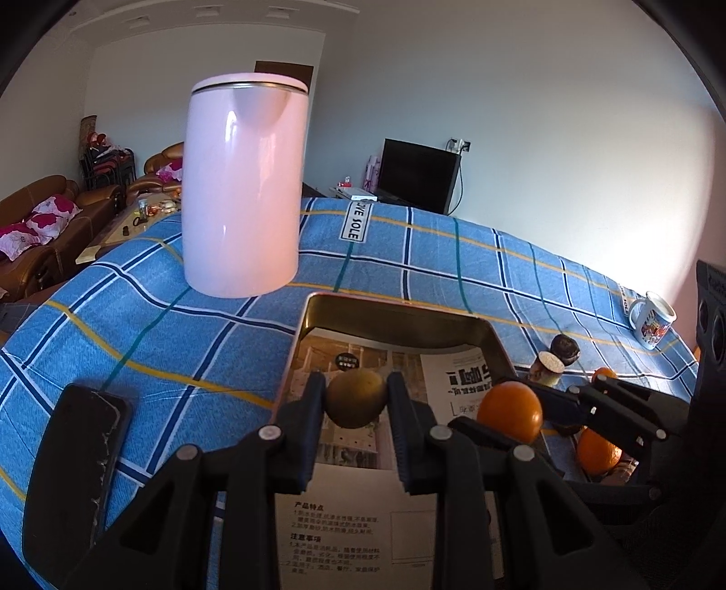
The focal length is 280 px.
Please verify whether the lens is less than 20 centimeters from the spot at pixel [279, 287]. no
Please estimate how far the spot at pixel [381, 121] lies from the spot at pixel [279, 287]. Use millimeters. 2522 millimeters
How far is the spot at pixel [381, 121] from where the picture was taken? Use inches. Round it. 83 inches
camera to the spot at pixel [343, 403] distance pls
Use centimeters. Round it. 10 centimeters
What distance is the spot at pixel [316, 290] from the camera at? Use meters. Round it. 0.30 meters
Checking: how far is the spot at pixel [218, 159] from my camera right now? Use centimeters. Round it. 19 centimeters
